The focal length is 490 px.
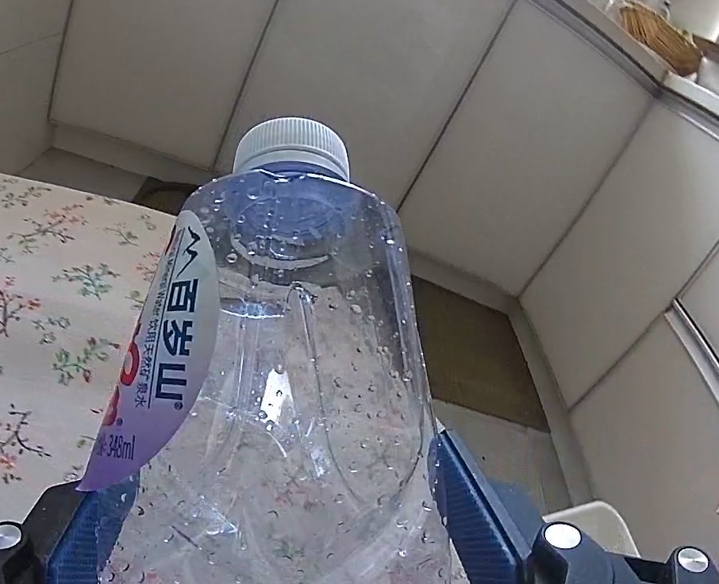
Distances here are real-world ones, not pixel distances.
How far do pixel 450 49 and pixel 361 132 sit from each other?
249 millimetres

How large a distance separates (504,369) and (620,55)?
0.75m

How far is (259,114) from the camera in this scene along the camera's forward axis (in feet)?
2.98

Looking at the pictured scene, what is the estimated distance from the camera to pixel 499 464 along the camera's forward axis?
839 millimetres

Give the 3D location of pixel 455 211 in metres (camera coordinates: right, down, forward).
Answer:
(0.215, -0.178, 1.065)

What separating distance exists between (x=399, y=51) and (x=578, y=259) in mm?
591

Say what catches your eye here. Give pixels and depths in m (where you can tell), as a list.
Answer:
- purple-white label [160,369]: 0.085 m
- white cabinets [684,290]: 0.729 m
- clear plastic water bottle [287,432]

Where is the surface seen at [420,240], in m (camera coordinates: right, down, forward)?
(0.140, -0.118, 1.107)

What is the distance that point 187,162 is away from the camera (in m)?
0.96

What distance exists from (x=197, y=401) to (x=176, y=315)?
0.02 m

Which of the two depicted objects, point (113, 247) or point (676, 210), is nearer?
point (113, 247)

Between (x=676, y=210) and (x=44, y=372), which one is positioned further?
(x=676, y=210)

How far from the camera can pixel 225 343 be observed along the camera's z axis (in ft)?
0.29

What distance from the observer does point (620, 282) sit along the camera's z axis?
889 millimetres

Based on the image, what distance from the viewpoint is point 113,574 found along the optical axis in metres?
0.07

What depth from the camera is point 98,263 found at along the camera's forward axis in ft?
1.22

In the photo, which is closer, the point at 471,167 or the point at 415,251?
the point at 471,167

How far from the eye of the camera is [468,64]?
0.87 metres
